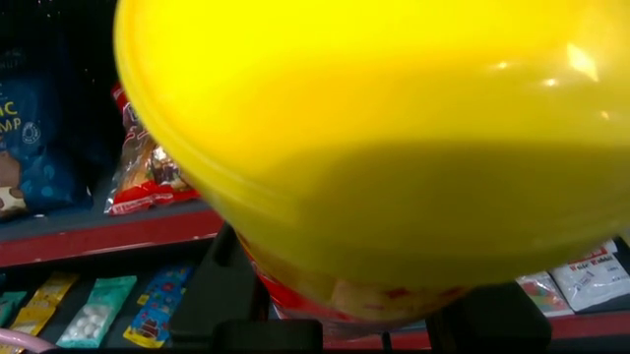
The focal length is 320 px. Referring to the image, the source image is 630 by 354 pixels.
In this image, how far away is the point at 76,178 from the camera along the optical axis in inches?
22.69

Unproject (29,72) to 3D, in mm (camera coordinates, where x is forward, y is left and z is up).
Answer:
(560, 519, 200)

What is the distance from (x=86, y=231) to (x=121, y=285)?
515 mm

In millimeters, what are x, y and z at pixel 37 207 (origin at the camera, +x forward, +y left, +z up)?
(542, 487, -42)

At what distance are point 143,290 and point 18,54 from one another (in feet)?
2.078

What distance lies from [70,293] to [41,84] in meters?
0.677

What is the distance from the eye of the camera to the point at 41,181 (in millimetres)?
533

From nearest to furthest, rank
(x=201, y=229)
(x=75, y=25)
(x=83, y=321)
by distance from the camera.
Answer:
(x=201, y=229), (x=75, y=25), (x=83, y=321)

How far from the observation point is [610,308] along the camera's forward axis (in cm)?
61.3

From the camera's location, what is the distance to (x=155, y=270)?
3.109ft

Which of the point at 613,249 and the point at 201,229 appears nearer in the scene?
the point at 201,229

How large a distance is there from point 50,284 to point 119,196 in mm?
748

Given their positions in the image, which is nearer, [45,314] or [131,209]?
[131,209]

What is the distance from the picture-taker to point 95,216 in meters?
0.527

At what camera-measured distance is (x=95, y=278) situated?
3.166ft

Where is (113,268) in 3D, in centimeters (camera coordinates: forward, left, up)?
(97.4, 63.5, -26.5)

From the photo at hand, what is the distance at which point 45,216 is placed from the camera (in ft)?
1.813

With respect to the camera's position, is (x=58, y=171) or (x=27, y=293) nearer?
(x=58, y=171)

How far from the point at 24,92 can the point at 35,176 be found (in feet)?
0.492

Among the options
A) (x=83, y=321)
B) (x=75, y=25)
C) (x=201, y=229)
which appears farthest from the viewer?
(x=83, y=321)

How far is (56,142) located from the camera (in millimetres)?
560

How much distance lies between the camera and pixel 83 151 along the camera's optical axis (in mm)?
648

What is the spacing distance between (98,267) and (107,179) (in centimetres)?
52.7
